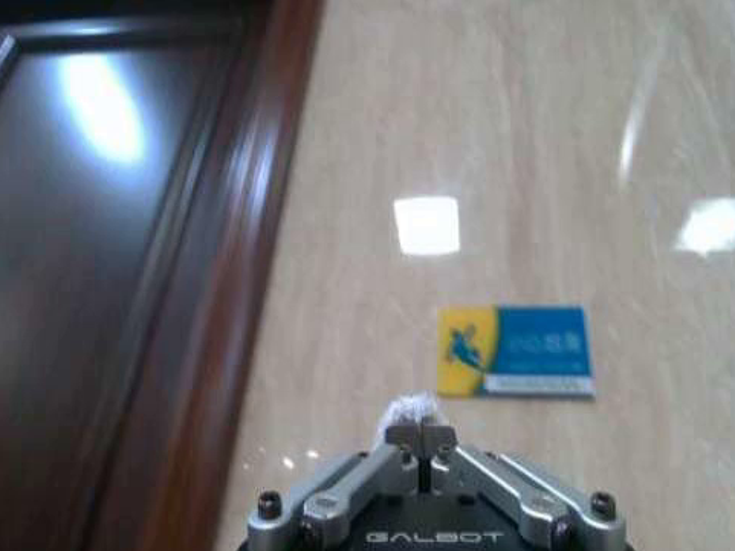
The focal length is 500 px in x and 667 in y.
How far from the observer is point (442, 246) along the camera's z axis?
432 mm

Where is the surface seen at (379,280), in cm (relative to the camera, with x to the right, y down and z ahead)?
(1.2, 0.3, 42.6)

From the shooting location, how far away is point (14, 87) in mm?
835

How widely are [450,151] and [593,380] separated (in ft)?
0.73

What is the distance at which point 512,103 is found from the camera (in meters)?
0.51

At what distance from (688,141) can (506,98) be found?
178 mm

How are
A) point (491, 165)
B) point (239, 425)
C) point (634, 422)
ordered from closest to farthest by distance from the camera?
1. point (634, 422)
2. point (239, 425)
3. point (491, 165)

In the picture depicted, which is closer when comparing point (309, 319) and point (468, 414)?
point (468, 414)

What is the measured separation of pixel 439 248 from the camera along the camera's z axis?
433 millimetres

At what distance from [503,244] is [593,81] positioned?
0.20m

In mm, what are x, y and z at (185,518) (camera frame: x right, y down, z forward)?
(-127, 128, 348)

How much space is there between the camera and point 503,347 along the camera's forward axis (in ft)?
1.23

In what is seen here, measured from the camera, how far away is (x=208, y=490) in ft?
1.17

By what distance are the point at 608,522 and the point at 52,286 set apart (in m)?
0.68

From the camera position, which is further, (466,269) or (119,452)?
(119,452)

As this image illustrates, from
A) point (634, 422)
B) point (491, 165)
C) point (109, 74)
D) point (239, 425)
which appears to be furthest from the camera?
point (109, 74)

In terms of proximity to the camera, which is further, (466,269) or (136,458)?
(136,458)

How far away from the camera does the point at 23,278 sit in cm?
64.0

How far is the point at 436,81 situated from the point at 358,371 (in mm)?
281

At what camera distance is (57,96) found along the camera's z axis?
0.81m

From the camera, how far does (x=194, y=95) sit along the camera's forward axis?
0.76m

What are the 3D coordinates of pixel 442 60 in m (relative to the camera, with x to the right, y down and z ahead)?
(0.088, -0.186, 0.555)

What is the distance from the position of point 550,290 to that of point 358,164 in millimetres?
215
